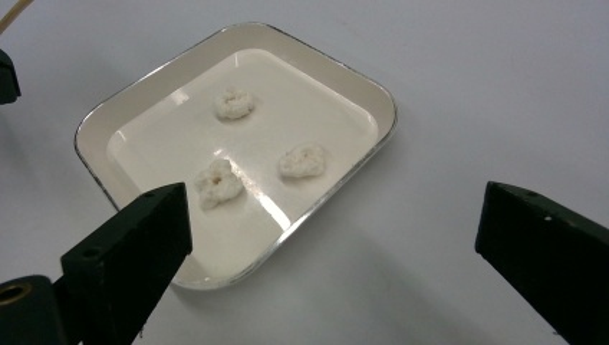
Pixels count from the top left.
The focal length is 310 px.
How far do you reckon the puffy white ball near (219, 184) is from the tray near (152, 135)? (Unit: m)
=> 0.070 metres
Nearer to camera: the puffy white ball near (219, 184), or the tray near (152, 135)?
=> The puffy white ball
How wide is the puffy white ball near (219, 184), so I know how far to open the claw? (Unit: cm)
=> 2.0 centimetres
